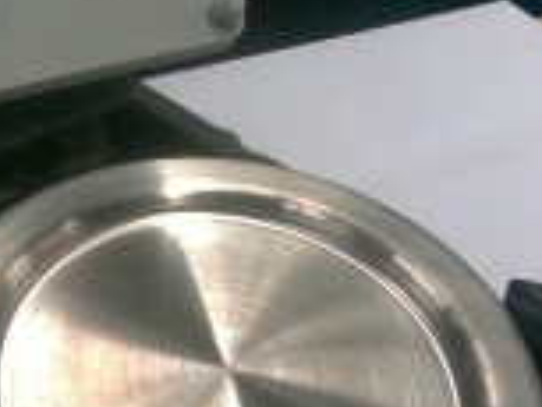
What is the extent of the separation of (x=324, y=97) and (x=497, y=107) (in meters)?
0.10

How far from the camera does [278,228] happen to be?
0.311 ft

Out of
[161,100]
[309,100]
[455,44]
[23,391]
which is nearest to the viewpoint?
[23,391]

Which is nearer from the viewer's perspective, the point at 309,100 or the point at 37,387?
the point at 37,387

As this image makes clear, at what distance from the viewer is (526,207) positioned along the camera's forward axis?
16.92 inches

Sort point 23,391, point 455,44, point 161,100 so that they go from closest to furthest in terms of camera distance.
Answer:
point 23,391 → point 161,100 → point 455,44

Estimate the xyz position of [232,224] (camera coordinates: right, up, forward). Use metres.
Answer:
(-0.005, -0.003, 0.094)

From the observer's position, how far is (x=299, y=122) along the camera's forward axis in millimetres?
476

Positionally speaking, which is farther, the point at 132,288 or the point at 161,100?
the point at 161,100

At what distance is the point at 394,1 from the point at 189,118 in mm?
1050

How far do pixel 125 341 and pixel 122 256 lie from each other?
1.1cm

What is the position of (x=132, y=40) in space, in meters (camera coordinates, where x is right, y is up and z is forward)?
(-0.022, 0.026, 0.123)

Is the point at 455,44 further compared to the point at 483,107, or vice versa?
the point at 455,44

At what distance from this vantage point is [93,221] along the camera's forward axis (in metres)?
0.09

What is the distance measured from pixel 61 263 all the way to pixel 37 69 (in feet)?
0.13

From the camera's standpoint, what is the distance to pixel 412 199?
427 millimetres

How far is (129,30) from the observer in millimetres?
123

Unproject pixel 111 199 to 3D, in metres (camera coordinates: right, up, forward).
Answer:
(-0.019, 0.000, 0.092)

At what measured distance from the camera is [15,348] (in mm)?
77

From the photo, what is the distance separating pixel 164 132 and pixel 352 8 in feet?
3.30

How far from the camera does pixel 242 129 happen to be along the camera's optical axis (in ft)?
1.53

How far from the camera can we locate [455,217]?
419 millimetres

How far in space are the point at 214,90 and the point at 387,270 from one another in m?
0.41
